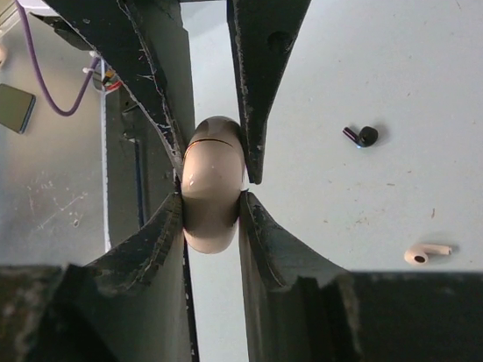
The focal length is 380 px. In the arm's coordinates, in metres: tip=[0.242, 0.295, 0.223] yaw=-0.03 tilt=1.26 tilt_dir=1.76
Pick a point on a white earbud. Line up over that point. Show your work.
White earbud: pixel (419, 253)
Spot straight below the gripper: (352, 239)
Gap right in the picture ≈ 0.050 m
Gap up in the picture ≈ -0.014 m
Picture right, in the arm's axes = (cos(yaw), sin(yaw)) = (cos(-0.03), sin(-0.03)) = (1.000, -0.030)
Picture up, in the arm's axes = (-sin(yaw), cos(yaw)) = (0.030, 1.000)
Move = gap right × picture right + gap up × picture up = 0.050 × (1.000, -0.030) + (-0.014) × (0.030, 1.000) = (0.050, -0.015) m
Target = tip + move = (0.242, 0.295) + (0.050, -0.015) = (0.292, 0.280) m
Distance to move = √(0.050² + (-0.015)²) = 0.052 m
Lined up before moving (within 0.02 m)? 0.052 ≥ 0.02, so no
